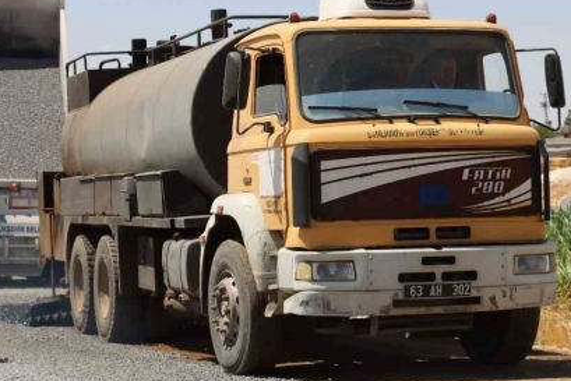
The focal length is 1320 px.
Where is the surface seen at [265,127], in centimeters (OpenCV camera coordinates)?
(-17, -54, 1133)

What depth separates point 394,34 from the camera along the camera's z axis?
1136 centimetres

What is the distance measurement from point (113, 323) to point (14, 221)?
615cm

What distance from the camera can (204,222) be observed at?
42.8ft

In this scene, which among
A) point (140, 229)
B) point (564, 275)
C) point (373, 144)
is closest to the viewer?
point (373, 144)

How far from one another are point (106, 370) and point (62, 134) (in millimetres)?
7277

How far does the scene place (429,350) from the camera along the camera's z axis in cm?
1380

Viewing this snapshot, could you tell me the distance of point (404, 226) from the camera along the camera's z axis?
10.9 m

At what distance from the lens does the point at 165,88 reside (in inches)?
550

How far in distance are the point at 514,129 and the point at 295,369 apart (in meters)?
3.08

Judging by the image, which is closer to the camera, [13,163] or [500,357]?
[500,357]

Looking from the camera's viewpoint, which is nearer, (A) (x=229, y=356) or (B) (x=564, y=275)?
(A) (x=229, y=356)

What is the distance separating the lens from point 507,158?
11.0 m

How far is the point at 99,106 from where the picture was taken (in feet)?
55.1

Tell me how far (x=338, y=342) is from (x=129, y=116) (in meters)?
3.51

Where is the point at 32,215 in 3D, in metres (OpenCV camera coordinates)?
(-4.13, 0.41, 21.48)

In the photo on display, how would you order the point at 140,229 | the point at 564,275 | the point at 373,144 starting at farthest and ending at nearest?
1. the point at 564,275
2. the point at 140,229
3. the point at 373,144

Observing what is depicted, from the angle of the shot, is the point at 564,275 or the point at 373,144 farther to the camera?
the point at 564,275

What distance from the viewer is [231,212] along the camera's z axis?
1177 centimetres

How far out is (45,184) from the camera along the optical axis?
1866 cm

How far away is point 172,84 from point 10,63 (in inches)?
350

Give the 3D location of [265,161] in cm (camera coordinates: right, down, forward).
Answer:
(-17, -25, 1128)

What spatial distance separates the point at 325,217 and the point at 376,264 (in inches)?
22.1
